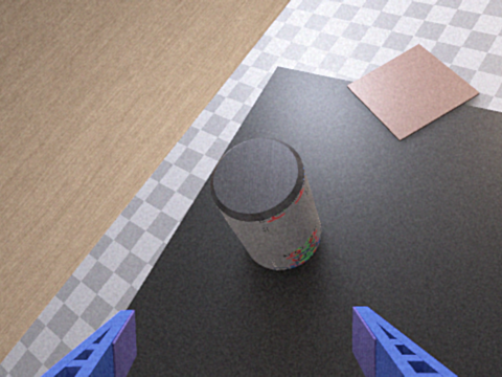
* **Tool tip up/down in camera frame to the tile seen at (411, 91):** Up.
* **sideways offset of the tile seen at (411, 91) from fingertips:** Right by 18 centimeters.
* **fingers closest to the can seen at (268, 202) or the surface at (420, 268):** The can seen at (268, 202).
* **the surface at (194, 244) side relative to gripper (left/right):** Left.
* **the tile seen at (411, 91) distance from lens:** 47 centimeters.
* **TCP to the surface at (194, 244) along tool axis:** 29 centimeters.
